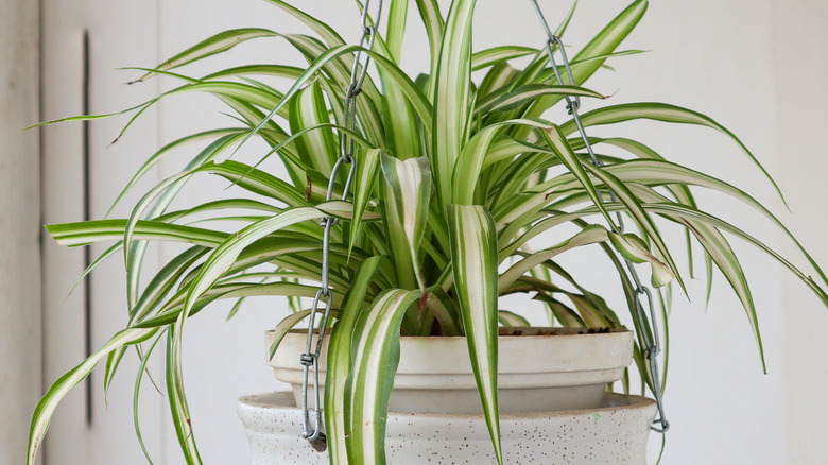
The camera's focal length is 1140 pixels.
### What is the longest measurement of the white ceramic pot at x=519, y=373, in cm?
15.9

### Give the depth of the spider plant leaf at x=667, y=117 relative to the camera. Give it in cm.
59.6

